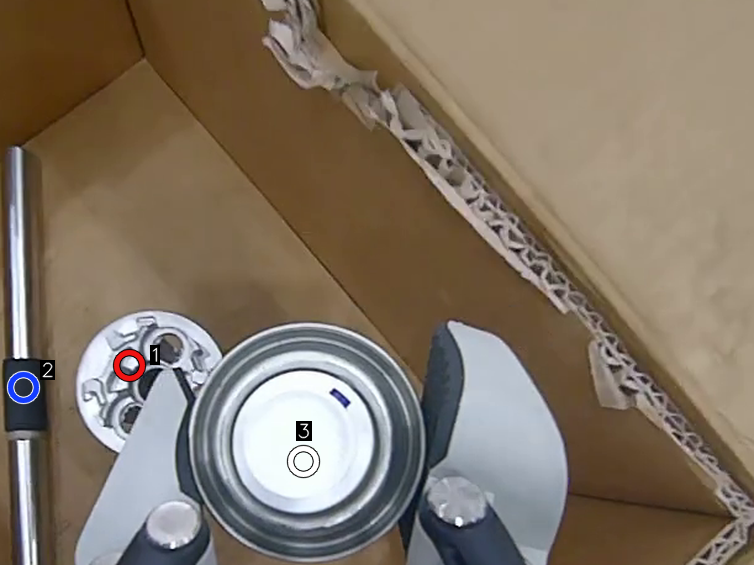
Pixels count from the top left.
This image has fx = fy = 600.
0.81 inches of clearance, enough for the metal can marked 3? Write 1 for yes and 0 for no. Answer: 0
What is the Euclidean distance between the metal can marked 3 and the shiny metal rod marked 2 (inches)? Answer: 8.1 inches
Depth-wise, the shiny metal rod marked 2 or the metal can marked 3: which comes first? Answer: The metal can
